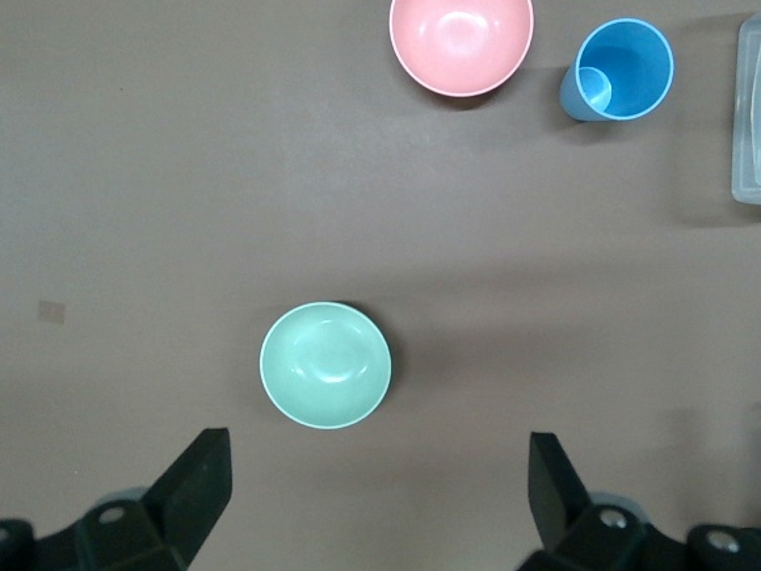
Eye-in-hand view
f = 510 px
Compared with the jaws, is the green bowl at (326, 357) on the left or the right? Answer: Left
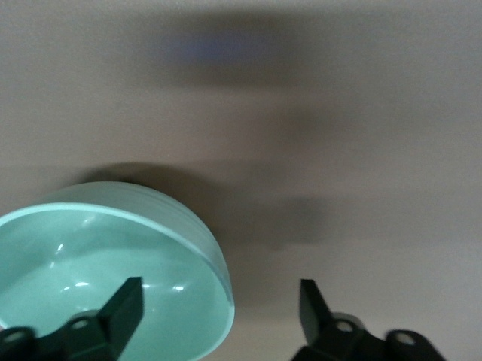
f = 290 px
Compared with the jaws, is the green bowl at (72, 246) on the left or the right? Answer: Left
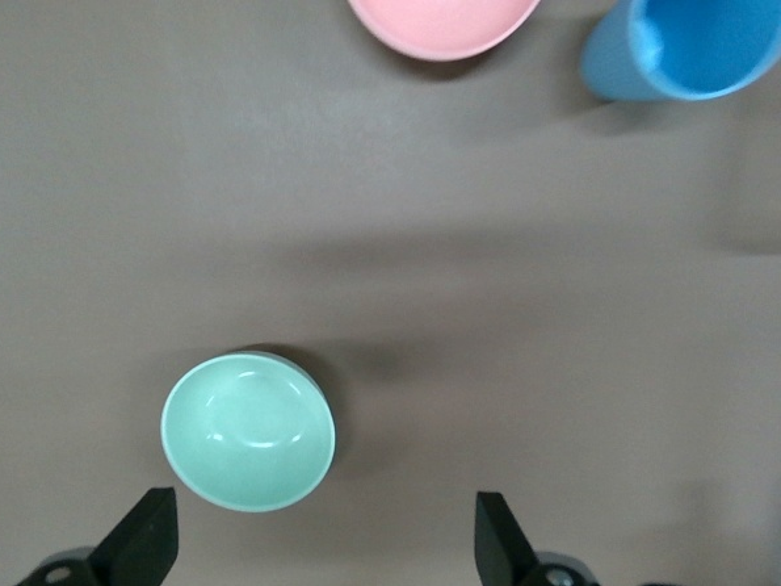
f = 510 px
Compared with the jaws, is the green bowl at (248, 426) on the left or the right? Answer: Left
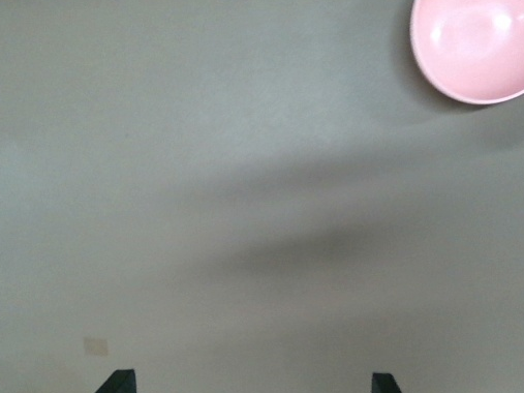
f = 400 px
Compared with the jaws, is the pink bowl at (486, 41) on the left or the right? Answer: Right
